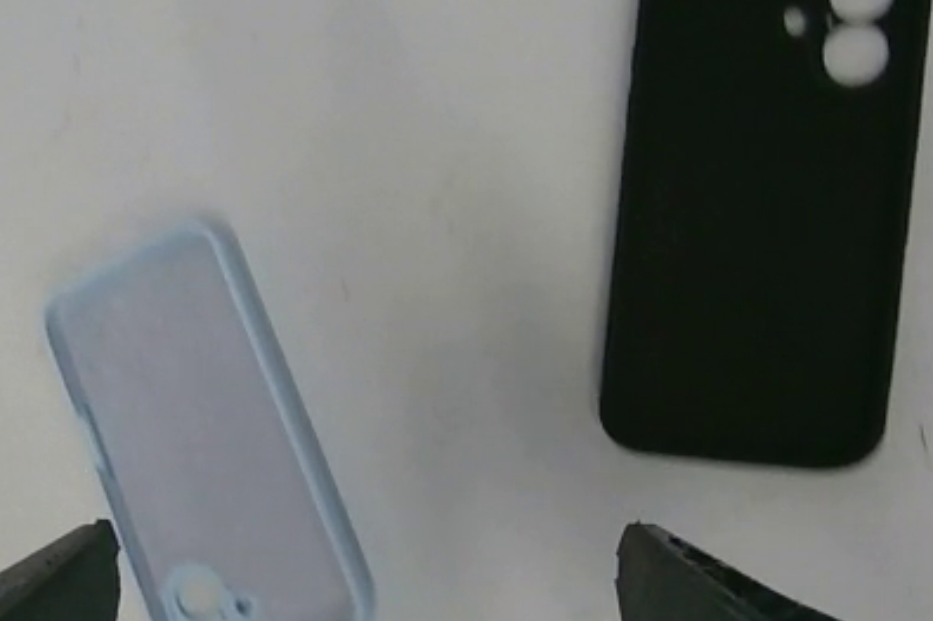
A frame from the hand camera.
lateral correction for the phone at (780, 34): right
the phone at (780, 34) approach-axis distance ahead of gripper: 17cm
